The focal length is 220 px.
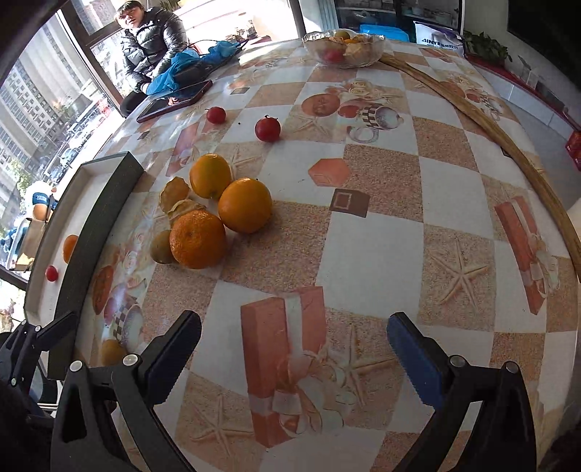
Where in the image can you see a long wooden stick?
(490, 131)

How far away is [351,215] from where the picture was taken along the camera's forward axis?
141 mm

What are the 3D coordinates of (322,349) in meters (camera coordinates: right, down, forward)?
(0.016, 0.055, 0.113)

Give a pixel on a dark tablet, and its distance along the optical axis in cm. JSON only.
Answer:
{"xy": [174, 101], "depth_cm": 28.5}

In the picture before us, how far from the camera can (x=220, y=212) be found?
0.13 metres

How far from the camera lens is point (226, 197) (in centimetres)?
13.0

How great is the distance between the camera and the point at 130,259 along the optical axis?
0.544 ft

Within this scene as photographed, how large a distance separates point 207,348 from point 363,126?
214 mm

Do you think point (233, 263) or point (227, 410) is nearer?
point (227, 410)

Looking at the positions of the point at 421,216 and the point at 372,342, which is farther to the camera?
the point at 421,216

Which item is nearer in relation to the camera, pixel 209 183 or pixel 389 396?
pixel 389 396

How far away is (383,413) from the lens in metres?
0.09

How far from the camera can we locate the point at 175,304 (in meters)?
0.14

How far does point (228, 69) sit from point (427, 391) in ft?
1.63

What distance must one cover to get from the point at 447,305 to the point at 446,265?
0.03 m

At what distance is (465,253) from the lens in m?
0.12

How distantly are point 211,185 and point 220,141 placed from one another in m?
0.09

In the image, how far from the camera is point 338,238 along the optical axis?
137 millimetres

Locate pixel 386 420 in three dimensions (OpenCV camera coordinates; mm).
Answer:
(52, 95, 88)
